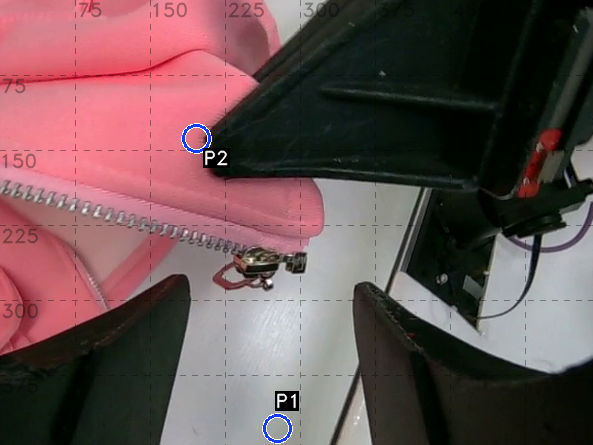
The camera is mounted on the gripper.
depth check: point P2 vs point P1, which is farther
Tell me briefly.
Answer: point P1
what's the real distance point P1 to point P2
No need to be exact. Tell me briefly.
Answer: ~11 inches
